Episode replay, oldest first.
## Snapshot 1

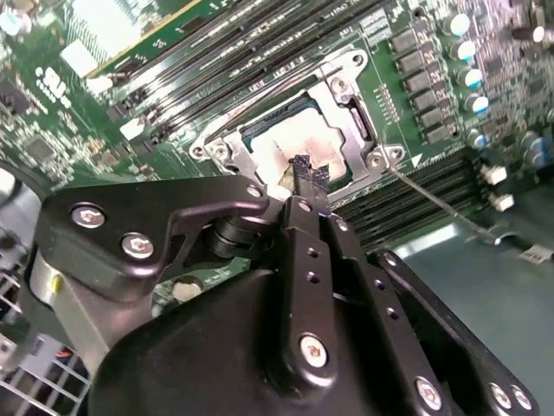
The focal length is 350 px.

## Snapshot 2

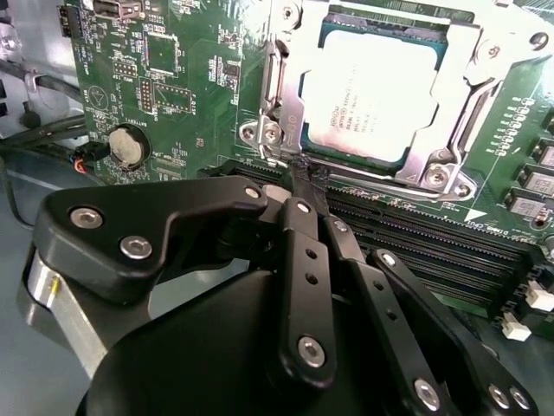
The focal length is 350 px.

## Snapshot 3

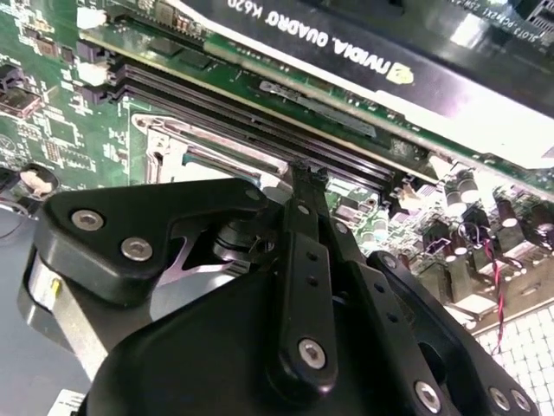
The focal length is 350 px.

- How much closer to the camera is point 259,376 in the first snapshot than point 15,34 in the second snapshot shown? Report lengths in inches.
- 5.1 in
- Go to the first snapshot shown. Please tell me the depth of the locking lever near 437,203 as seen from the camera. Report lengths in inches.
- 8.0 in
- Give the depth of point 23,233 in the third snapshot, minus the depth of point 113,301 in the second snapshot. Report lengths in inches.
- 6.7 in
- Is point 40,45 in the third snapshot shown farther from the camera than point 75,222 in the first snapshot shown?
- yes
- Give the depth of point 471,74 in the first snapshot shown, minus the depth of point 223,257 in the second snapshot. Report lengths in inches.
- 2.0 in
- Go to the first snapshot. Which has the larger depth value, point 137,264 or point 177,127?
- point 177,127
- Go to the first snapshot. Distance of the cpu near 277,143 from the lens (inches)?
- 7.0 in
